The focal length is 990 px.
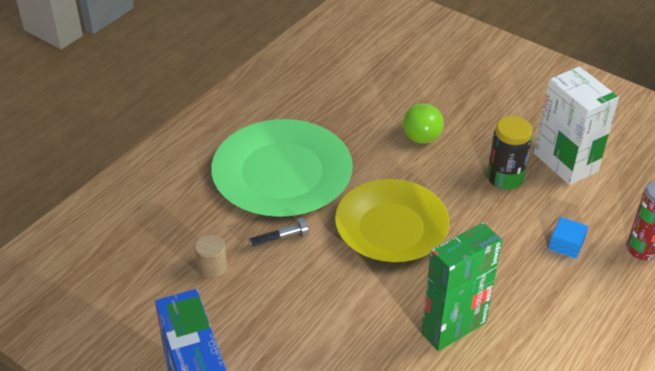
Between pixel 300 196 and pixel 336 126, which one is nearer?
pixel 300 196

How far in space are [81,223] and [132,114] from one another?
1299 mm

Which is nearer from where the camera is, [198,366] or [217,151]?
[198,366]

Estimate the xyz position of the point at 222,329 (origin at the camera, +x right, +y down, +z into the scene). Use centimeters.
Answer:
(-15.5, 21.3, 145.9)

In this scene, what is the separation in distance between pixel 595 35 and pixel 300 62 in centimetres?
155.8

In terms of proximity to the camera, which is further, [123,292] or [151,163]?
[151,163]

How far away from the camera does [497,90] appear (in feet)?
6.110

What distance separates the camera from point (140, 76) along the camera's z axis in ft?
9.830

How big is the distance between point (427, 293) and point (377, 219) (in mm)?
256

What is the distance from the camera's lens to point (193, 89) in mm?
2955

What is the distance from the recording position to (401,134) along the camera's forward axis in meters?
1.770

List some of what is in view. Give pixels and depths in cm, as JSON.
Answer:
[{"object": "jar", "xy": [509, 152], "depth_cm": 160.6}, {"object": "block", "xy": [568, 237], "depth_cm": 155.0}]

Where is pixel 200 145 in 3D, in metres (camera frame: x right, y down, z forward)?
(-0.225, -0.071, 1.747)

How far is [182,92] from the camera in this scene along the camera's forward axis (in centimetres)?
294.5

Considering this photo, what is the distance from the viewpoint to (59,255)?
1.561m

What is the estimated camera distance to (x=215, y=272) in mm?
1522

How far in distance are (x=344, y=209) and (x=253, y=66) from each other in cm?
43.9

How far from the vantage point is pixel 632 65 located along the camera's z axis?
3050mm
